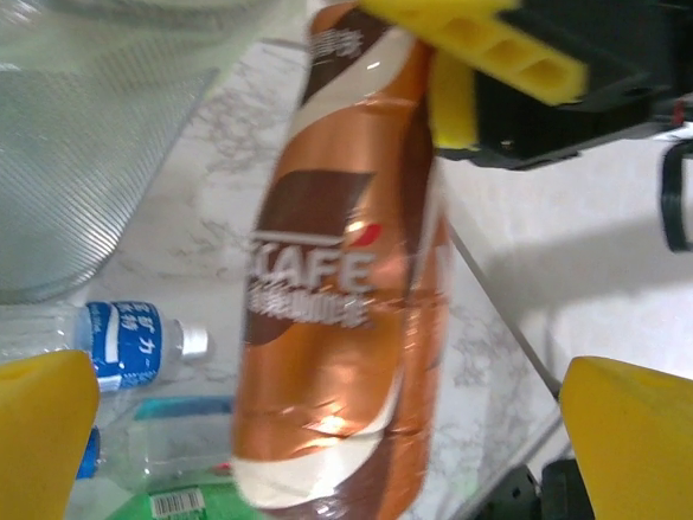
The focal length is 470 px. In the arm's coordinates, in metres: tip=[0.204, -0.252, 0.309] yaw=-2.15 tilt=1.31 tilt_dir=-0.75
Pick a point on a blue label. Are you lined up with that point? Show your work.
Blue label: at (127, 339)
Spot straight below the gripper: (251, 429)
Error right in the image ≈ -0.012 m
Error up in the image ≈ 0.115 m
Image right, in the arm's axes = (cos(yaw), sin(yaw)) = (cos(-2.15), sin(-2.15)) = (-0.547, -0.837)
Image up, in the arm's axes = (-sin(yaw), cos(yaw)) = (0.837, -0.547)
Move = error right · image right + error up · image up = -0.012 · (-0.547, -0.837) + 0.115 · (0.837, -0.547) = (0.103, -0.053) m
Target = tip + move = (0.204, -0.252) + (0.103, -0.053) = (0.307, -0.305) m
Distance to move = √(0.103² + (-0.053)²) = 0.116 m
Lined up (within 0.02 m)? 0.116 ≥ 0.02, so no
